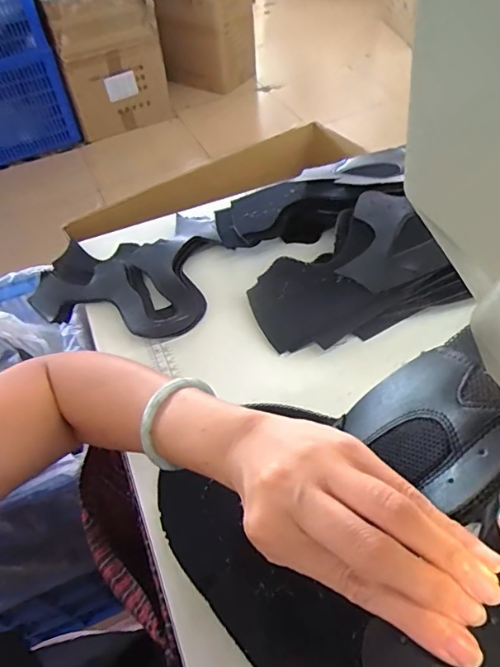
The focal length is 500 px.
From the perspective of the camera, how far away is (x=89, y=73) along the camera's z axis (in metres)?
2.35

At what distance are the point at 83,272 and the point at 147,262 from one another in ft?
0.25

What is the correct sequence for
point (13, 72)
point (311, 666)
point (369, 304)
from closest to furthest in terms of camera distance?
point (311, 666) < point (369, 304) < point (13, 72)

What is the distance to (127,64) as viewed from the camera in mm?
2411

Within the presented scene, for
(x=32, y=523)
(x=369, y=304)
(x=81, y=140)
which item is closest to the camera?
(x=369, y=304)

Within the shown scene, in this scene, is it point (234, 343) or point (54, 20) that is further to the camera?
point (54, 20)

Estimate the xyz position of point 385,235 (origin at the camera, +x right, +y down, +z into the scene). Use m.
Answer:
(0.137, -0.099, 0.505)

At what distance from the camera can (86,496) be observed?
20.20 inches

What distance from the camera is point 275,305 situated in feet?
1.70

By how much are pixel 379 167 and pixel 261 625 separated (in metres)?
0.48

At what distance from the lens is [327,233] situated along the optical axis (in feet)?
2.07

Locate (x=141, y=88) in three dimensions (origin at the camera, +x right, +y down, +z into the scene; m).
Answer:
(-0.556, -1.253, 2.563)

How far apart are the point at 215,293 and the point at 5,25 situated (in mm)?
2117

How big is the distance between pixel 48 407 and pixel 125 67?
98.26 inches

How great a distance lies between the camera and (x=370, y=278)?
49.8 cm

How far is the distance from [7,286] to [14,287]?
0.040ft

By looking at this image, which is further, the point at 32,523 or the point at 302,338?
the point at 32,523

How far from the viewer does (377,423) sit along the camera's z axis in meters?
0.27

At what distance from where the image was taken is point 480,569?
0.19m

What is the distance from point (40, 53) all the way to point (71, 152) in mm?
589

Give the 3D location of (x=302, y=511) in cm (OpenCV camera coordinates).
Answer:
(2.0, 6.8, 19.2)

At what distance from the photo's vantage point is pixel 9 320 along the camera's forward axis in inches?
30.88

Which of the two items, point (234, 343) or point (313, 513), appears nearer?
point (313, 513)
